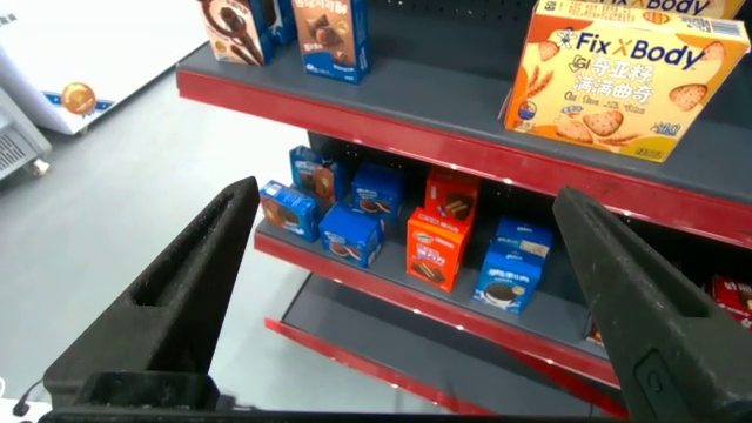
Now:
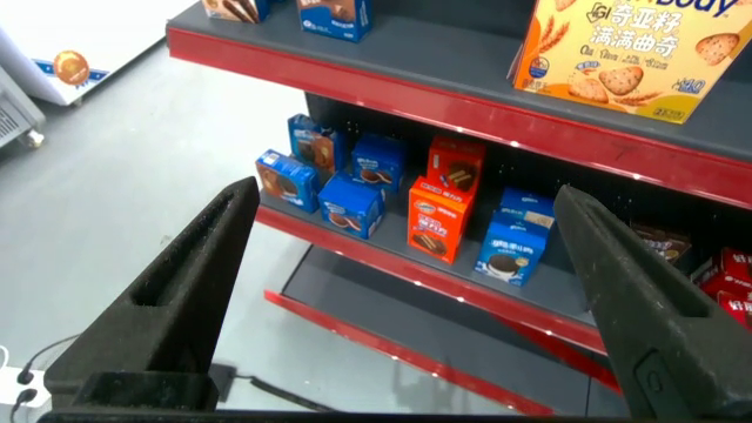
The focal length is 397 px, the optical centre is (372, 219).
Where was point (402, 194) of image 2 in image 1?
[401, 223]
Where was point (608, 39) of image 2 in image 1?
[589, 86]
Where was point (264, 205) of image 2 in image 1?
[265, 233]
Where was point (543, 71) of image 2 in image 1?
[531, 113]
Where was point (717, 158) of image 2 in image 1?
[696, 195]
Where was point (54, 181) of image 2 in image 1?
[57, 209]
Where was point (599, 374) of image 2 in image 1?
[601, 402]
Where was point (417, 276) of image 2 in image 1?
[416, 304]
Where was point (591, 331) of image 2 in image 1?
[591, 360]
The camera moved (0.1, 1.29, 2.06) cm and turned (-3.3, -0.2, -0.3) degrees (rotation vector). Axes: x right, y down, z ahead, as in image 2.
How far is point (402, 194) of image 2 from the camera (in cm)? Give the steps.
Match in image 1: (401, 223)
Lens distortion: small
With the camera's turn undone = (401, 223) rotated by (3.3, 0.2, 0.3) degrees = (402, 200)
Parallax in y = 200 - 194 = 6 px, too small to triangulate
Estimated depth: about 89.6 cm
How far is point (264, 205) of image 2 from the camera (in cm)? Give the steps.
Match in image 1: (265, 233)
Lens distortion: small
With the camera's turn undone = (265, 233) rotated by (3.3, 0.2, 0.3) degrees = (267, 210)
Parallax in y = 210 - 205 = 5 px, too small to triangulate
Estimated depth: about 90.0 cm
